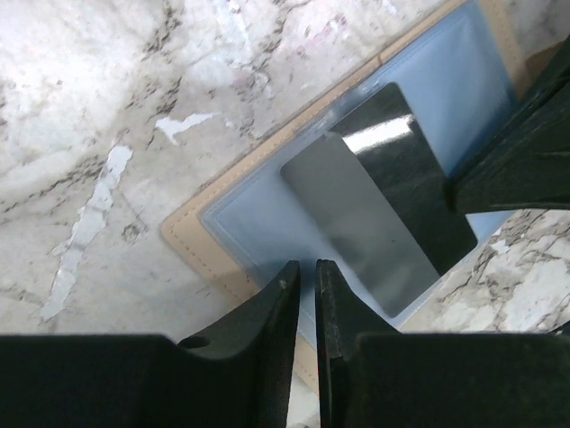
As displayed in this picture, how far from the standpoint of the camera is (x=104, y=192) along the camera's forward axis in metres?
0.133

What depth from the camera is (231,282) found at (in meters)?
0.151

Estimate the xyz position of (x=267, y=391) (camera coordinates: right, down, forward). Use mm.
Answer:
(-3, 30, 66)

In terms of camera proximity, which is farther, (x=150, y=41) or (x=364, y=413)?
(x=150, y=41)

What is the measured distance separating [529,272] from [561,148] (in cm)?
9.6

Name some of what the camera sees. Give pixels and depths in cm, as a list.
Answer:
- dark glossy card [411,170]: 15.3 cm

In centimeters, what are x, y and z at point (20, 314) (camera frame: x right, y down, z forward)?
(-8.5, 3.3, 13.5)

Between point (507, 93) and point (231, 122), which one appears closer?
point (231, 122)

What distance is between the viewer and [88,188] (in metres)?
0.131

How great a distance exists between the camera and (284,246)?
0.485ft

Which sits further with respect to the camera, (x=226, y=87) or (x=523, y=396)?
(x=226, y=87)

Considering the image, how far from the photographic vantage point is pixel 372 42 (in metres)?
0.145

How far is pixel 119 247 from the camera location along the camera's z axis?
138 mm

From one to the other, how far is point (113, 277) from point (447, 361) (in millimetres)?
131

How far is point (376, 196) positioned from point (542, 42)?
0.358ft

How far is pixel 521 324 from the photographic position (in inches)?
8.27

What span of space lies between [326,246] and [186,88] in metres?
0.074

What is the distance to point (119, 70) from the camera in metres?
0.125
